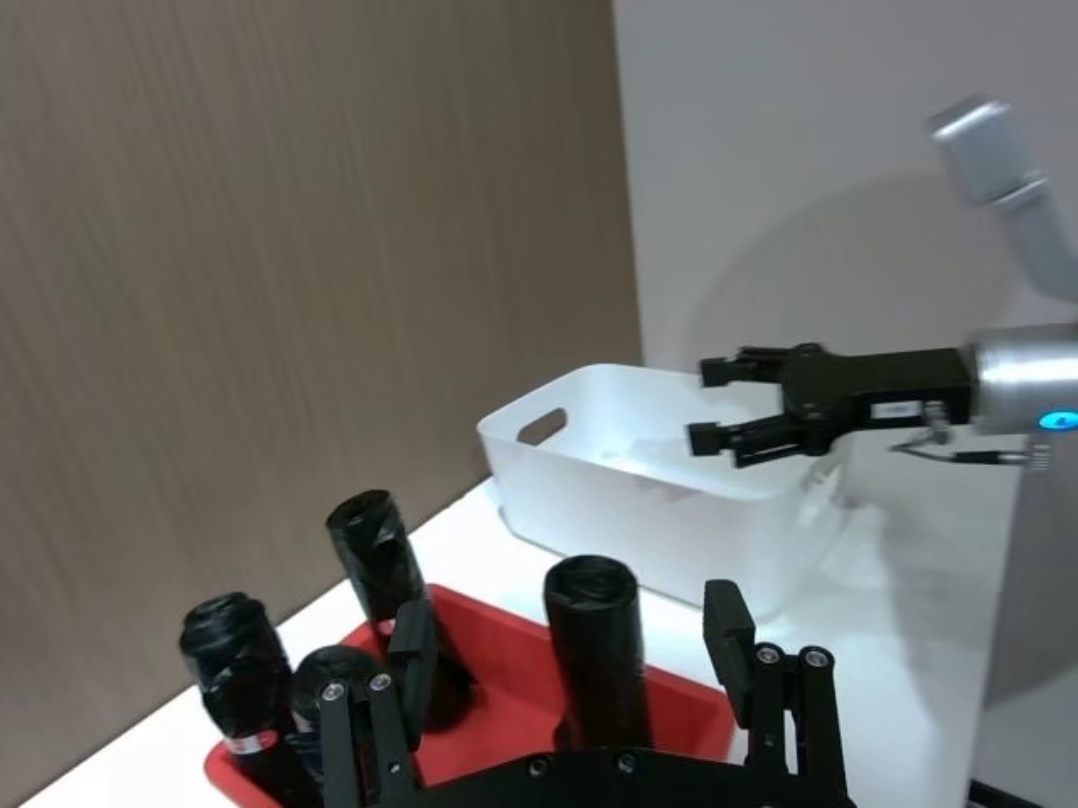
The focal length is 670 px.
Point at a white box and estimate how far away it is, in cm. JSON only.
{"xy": [612, 487], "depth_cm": 52.9}
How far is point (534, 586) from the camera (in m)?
0.57
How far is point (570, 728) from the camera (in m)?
0.35
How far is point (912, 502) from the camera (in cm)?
62.7
